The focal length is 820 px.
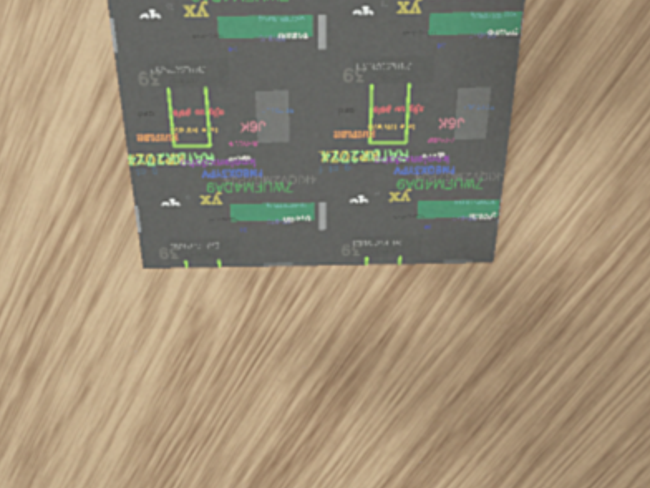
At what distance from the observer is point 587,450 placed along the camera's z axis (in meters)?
0.450

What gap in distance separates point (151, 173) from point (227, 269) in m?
0.065

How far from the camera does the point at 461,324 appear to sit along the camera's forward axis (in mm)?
403

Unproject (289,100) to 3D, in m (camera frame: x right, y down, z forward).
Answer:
(-0.014, -0.057, 0.326)

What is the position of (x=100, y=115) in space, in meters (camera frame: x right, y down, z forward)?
(-0.095, -0.054, 0.341)

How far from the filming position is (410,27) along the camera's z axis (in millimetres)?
312

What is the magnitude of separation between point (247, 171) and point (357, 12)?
0.262 ft

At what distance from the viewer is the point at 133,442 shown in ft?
1.435

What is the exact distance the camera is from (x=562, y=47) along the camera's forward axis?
0.333m

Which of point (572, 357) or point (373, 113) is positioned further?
point (572, 357)

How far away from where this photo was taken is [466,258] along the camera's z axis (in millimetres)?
367

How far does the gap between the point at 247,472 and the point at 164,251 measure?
15.5 cm

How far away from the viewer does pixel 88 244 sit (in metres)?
0.374

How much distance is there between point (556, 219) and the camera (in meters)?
0.374

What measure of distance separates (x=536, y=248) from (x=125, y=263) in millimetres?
191

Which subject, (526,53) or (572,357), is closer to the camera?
(526,53)

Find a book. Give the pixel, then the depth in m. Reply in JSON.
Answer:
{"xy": [315, 90], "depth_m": 0.324}
